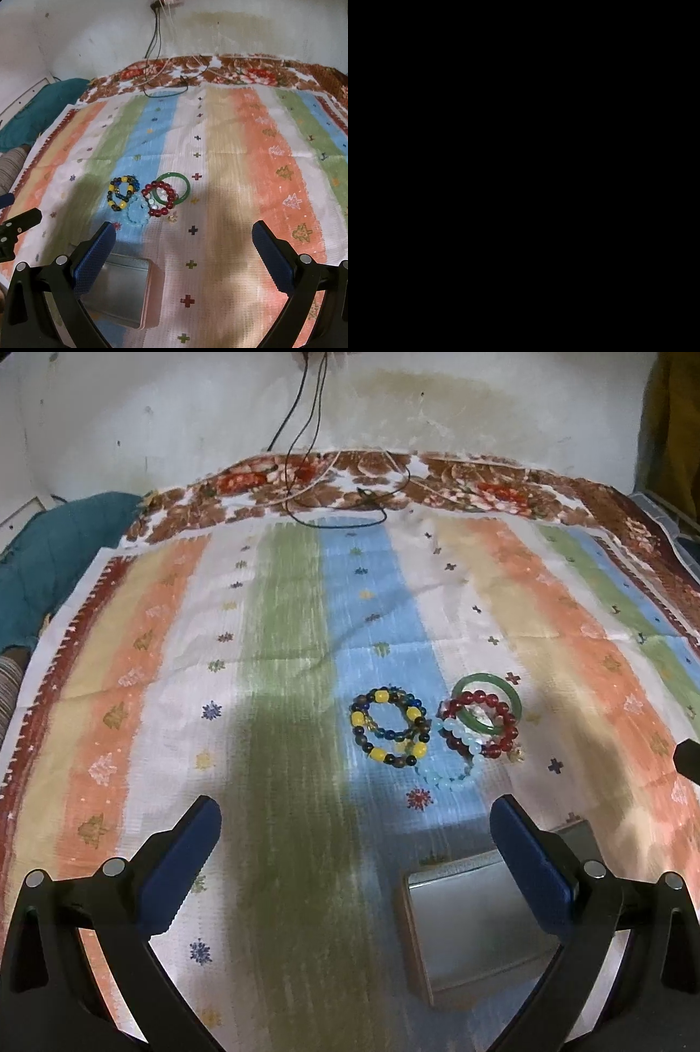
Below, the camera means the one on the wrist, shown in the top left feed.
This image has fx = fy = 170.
So how far away from us is the open metal tin at (x=120, y=291) in this picture? (Unit: inches) Round it. Leave out the unit.
Answer:
8
So how far away from us is the spot at pixel (x=120, y=287) in this picture? (Unit: inches) Round it. Leave out the unit.
Answer:
8
So how far away from us is the spot at pixel (x=69, y=237) in this picture? (Unit: inches) Round it. Leave out the unit.
Answer:
11
